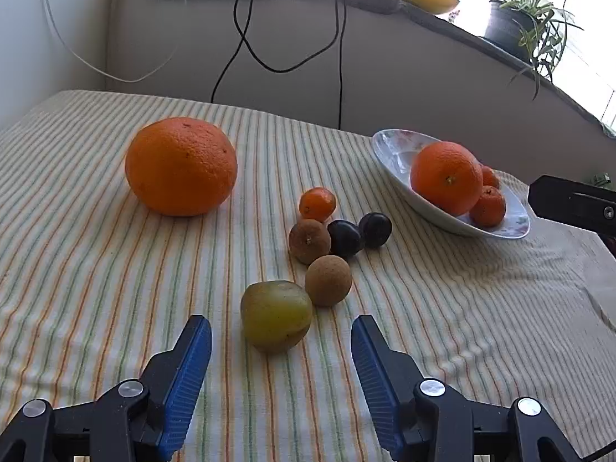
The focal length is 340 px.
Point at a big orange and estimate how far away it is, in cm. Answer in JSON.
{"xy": [178, 160], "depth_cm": 18.5}
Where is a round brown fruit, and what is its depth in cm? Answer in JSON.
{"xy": [308, 238], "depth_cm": 19.6}
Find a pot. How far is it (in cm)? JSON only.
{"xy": [504, 28], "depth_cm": 49.8}
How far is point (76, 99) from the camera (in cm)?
31.9
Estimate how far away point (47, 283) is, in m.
0.148
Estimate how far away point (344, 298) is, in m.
0.179
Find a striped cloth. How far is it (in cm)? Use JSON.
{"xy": [34, 281], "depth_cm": 14.6}
